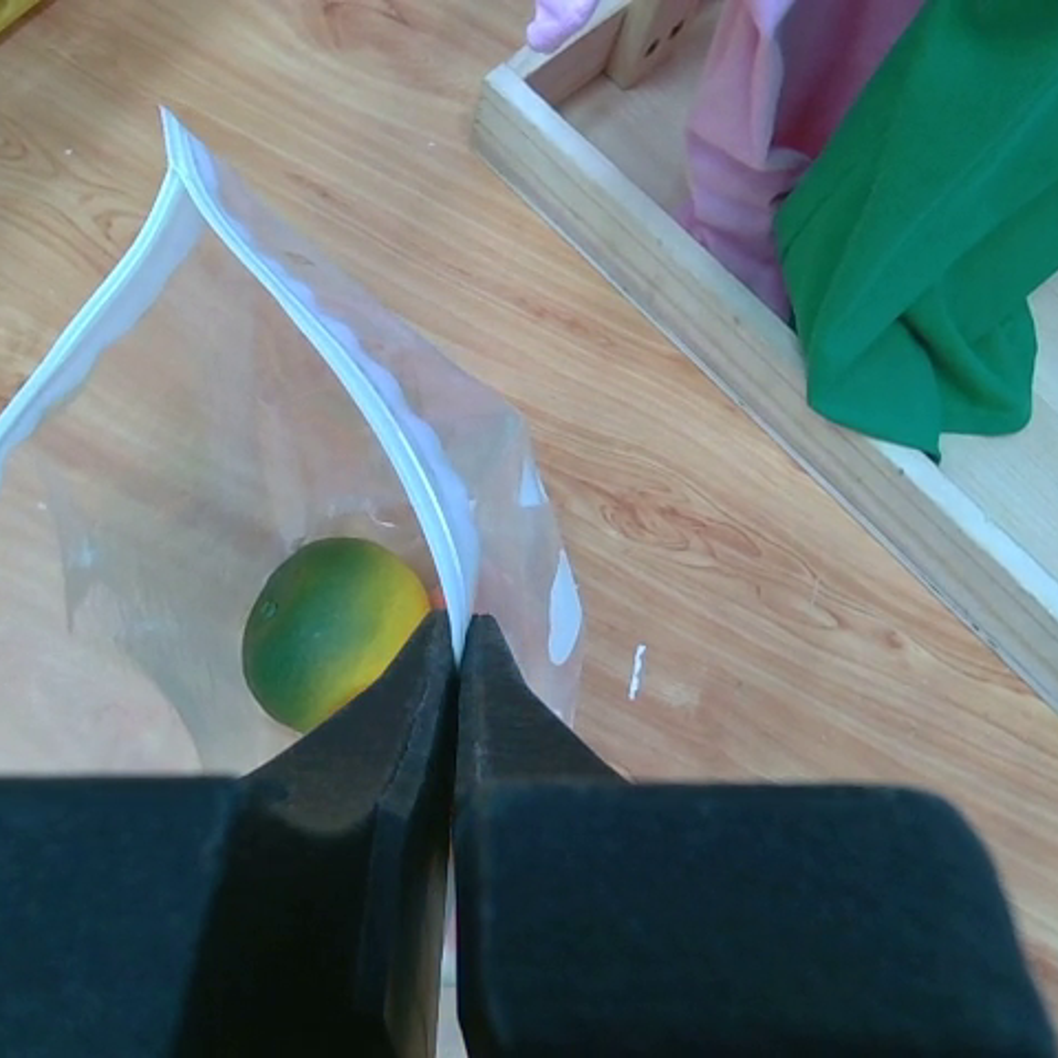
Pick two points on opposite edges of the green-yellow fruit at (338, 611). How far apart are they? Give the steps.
Physical size ≈ 6.8 cm
Edge pixels: (256, 695), (394, 556)
Apparent size = √((394 − 256)² + (695 − 556)²) = 196 px
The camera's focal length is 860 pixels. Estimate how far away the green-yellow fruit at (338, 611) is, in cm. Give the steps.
Distance = focal length × physical size / apparent size = 860 × 6.8 / 196 = 29.8 cm
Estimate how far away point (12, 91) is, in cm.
42.7
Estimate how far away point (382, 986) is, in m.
0.06
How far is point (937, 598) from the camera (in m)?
0.43
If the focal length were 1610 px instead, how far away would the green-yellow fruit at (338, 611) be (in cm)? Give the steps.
Distance = focal length × physical size / apparent size = 1610 × 6.8 / 196 = 55.9 cm
